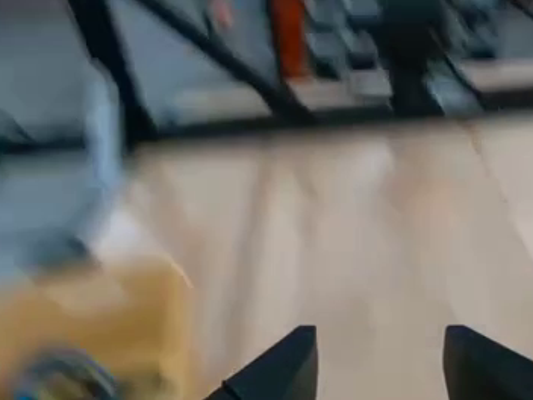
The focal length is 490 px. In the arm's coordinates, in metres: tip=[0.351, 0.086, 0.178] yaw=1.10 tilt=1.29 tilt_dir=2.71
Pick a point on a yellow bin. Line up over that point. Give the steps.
Yellow bin: at (102, 309)
Going straight down, the gripper lands: below the picture
Offset right in the picture ≈ -0.184 m
Offset up in the picture ≈ 0.169 m
Picture right, in the arm's axes = (cos(yaw), sin(yaw)) = (cos(1.10), sin(1.10)) = (0.454, 0.891)
Picture up, in the arm's axes = (-sin(yaw), cos(yaw)) = (-0.891, 0.454)
Move = offset right · picture right + offset up · picture up = -0.184 · (0.454, 0.891) + 0.169 · (-0.891, 0.454) = (-0.234, -0.087) m
New position = tip + move = (0.351, 0.086) + (-0.234, -0.087) = (0.117, -0.001) m
Distance to move = √((-0.234)² + (-0.087)²) = 0.250 m
Lined up to begin with (within 0.02 m)? 0.250 ≥ 0.02, so no
